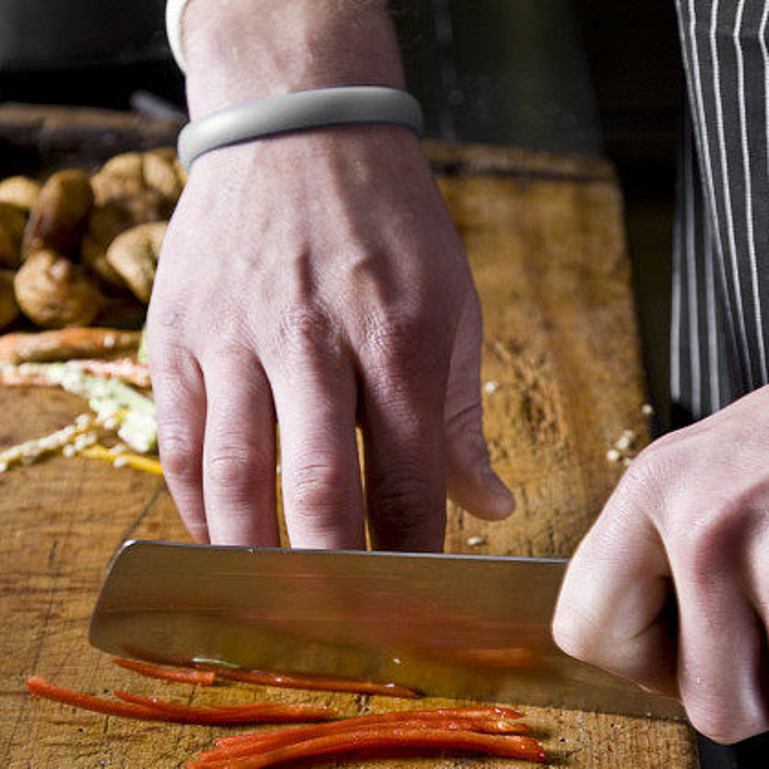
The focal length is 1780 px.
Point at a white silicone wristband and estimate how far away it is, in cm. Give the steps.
Pixel: (299, 116)
Edges: (180, 134), (416, 99)
Size in pixels = √((416 - 180)² + (134 - 99)²) = 239 px
Real size ≈ 7.5 cm
Depth = focal length · real size / size in pixels = 1780 · 7.5 / 239 = 55.9 cm
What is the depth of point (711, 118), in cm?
60.6
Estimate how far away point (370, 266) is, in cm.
53.8
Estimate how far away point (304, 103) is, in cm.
55.8
